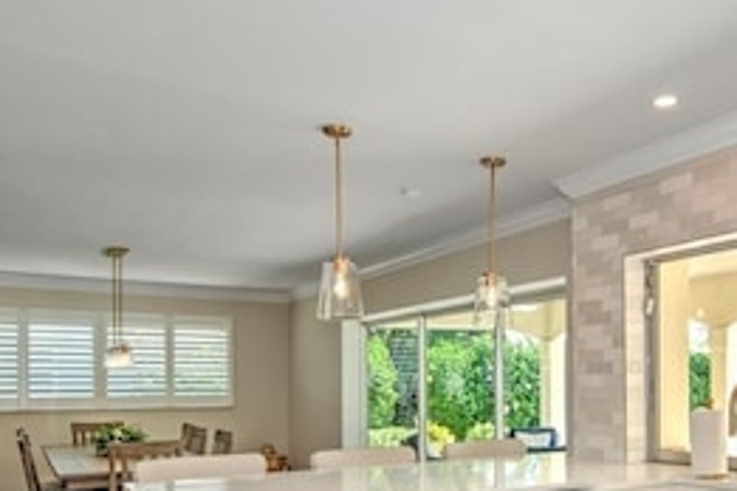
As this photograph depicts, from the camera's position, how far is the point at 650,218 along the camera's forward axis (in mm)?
3717

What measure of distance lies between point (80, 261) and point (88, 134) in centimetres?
391

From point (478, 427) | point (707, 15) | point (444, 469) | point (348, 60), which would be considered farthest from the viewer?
point (478, 427)

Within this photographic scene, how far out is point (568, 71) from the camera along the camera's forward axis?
2870 millimetres

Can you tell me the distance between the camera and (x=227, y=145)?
12.8ft

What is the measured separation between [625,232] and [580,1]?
1.81 metres

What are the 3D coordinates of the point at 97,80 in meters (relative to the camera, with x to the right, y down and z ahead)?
(-1.02, -0.60, 3.17)

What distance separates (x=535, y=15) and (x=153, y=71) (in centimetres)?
148

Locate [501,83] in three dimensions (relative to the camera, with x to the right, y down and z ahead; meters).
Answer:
(0.56, -0.62, 3.01)

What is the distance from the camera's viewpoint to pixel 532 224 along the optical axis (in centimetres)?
501

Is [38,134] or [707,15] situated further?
[38,134]

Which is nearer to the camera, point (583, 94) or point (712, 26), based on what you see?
point (712, 26)

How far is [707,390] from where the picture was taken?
138 inches

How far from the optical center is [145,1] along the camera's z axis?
8.34 ft

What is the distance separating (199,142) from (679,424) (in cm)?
288

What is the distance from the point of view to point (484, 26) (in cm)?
257

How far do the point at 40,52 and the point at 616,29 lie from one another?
2036 millimetres

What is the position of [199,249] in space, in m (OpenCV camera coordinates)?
(-1.42, 0.10, 6.71)

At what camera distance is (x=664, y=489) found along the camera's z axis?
9.98 feet

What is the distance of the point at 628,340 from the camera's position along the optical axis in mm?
3759

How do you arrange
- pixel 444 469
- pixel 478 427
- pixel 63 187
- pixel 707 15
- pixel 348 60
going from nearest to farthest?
pixel 707 15 → pixel 348 60 → pixel 444 469 → pixel 63 187 → pixel 478 427

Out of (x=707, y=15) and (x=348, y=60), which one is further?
(x=348, y=60)

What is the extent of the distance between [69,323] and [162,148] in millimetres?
5112
